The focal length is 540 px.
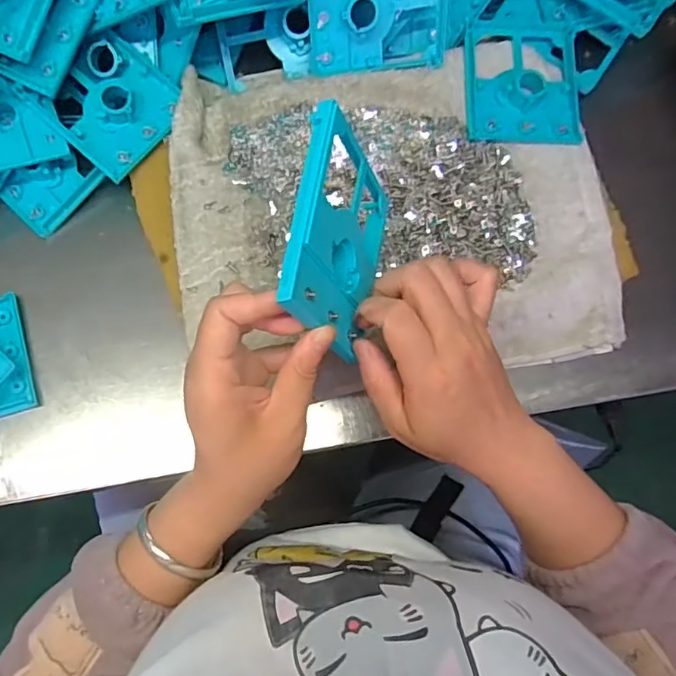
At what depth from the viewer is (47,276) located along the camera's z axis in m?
0.44

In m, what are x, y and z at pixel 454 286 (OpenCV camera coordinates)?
(0.064, -0.028, 0.312)

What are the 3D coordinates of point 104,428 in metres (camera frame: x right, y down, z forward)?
(-0.190, 0.073, 0.419)

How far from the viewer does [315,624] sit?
24.7cm

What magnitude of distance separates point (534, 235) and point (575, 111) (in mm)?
121

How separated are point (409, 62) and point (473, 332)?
0.30m

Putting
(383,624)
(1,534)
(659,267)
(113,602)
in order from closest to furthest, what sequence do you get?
1. (383,624)
2. (113,602)
3. (659,267)
4. (1,534)

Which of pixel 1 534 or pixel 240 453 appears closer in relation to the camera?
pixel 240 453

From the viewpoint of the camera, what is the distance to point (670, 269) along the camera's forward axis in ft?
1.65

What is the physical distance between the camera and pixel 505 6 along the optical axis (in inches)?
21.30

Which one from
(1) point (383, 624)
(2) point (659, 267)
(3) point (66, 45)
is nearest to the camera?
(1) point (383, 624)

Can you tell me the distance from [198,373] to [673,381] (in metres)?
0.41

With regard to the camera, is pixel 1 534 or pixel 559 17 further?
pixel 1 534

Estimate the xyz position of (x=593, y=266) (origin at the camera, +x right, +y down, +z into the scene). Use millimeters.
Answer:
(208, -57, 470)

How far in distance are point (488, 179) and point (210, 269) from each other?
0.25 m

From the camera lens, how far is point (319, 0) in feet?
1.52

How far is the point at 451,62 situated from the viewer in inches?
19.91

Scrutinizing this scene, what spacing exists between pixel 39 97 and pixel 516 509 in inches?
18.85

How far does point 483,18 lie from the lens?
53.5cm

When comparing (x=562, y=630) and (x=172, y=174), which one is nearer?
(x=562, y=630)

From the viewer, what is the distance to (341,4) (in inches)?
18.23

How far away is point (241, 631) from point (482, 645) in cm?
11.0

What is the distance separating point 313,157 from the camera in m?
0.28
